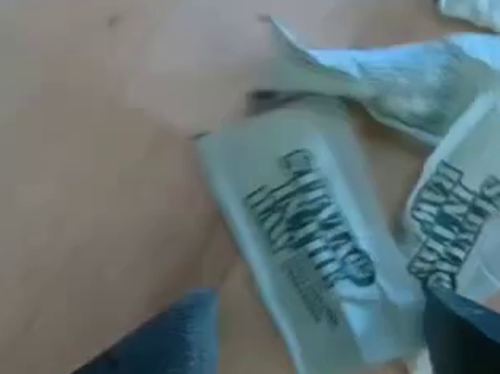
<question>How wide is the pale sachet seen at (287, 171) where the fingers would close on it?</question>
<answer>I'd estimate 3.1 cm.</answer>
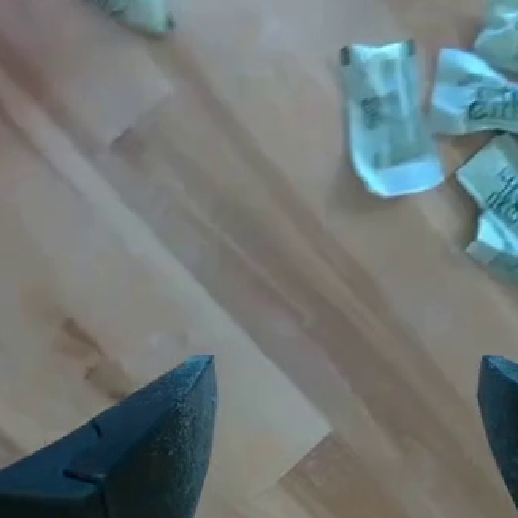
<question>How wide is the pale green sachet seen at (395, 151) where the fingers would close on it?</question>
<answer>I'd estimate 3.0 cm.</answer>
